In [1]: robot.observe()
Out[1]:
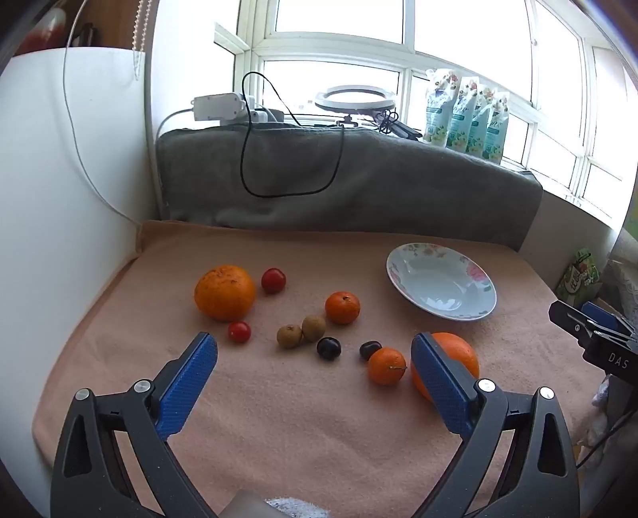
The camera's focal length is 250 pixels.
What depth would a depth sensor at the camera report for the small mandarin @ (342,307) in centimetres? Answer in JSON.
{"value_cm": 27.0}
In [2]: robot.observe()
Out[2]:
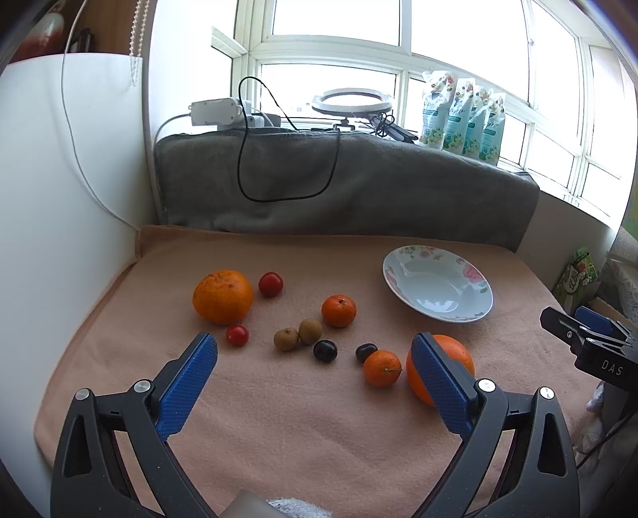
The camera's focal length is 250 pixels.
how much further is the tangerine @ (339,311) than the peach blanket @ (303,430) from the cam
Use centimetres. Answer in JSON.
{"value_cm": 9.6}
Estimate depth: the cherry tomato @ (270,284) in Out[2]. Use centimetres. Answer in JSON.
{"value_cm": 31.7}
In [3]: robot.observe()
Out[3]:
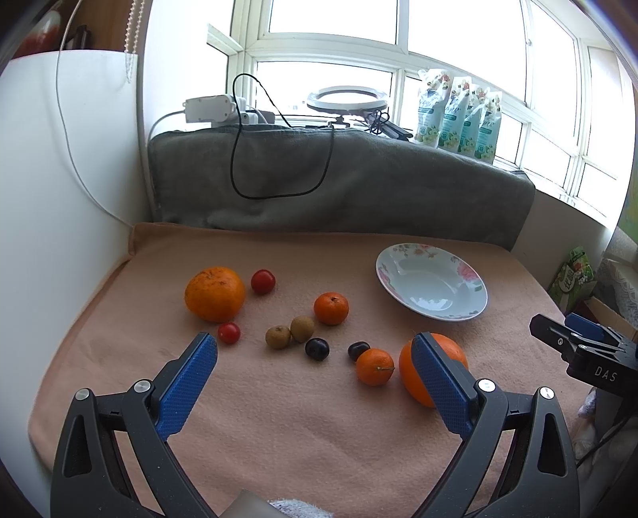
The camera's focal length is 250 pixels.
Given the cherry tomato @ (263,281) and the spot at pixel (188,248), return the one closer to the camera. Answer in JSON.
{"value": "cherry tomato @ (263,281)"}
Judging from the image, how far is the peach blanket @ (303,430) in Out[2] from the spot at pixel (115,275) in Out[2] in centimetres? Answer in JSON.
{"value_cm": 37.0}
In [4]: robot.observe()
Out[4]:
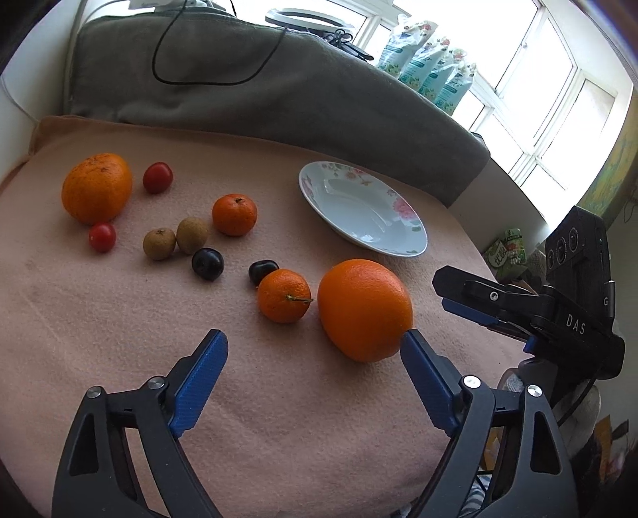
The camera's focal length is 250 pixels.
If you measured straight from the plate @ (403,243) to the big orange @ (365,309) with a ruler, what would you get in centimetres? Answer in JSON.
{"value_cm": 16.8}
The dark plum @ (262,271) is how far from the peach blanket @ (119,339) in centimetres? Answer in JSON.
{"value_cm": 11.4}
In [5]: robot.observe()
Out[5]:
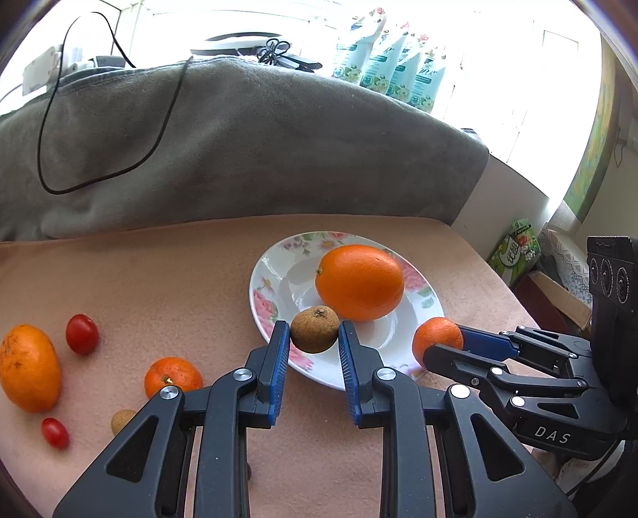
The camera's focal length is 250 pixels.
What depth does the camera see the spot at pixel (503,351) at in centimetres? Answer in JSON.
{"value_cm": 12.7}
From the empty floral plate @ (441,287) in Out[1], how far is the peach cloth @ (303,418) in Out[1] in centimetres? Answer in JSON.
{"value_cm": 27.6}
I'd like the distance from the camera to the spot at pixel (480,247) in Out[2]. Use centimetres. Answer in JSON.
{"value_cm": 45.4}
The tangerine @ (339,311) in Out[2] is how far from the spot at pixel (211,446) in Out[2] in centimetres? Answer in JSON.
{"value_cm": 19.6}
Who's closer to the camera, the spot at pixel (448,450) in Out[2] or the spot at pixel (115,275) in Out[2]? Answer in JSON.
{"value": "spot at pixel (448,450) in Out[2]"}
